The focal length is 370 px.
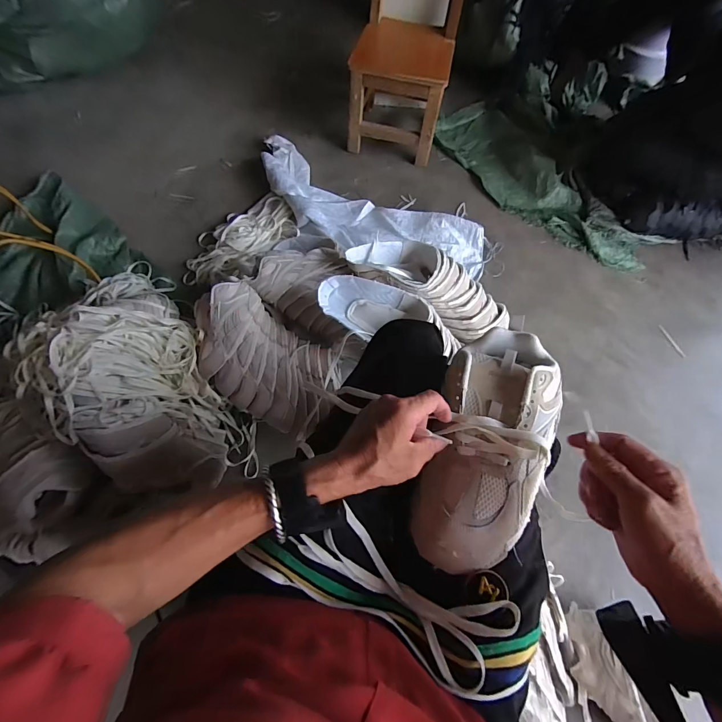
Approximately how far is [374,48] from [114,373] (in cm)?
132.9

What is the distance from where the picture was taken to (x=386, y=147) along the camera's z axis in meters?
1.505

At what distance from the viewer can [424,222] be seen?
4.135 feet

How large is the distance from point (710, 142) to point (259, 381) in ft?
4.705

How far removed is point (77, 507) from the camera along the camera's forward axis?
773mm

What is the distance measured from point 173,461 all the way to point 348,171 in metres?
1.230

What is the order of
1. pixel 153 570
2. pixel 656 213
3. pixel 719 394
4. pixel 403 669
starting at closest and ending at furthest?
pixel 153 570, pixel 403 669, pixel 719 394, pixel 656 213

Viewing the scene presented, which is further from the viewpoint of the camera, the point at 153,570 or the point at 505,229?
the point at 505,229

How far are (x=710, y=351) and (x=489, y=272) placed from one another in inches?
28.82

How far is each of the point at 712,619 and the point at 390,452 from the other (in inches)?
9.62

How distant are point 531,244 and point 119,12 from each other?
205.9cm

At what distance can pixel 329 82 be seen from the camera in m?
1.658

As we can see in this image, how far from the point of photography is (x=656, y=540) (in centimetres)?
27.4

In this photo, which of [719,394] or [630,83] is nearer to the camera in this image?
[719,394]

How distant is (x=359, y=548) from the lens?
14.82 inches

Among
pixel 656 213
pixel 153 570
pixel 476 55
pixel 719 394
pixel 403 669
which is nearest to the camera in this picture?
pixel 153 570

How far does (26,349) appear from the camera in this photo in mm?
816

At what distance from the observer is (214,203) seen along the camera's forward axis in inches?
59.69

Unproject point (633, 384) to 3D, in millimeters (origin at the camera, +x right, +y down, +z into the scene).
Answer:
(817, 71, 1103)

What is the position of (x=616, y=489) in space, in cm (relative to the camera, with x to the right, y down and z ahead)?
(20.8, 10.4, 29.9)

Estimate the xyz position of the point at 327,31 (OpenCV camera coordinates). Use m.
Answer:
(-0.156, -1.509, 1.685)

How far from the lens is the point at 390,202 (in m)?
1.381

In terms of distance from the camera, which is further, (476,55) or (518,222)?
(476,55)
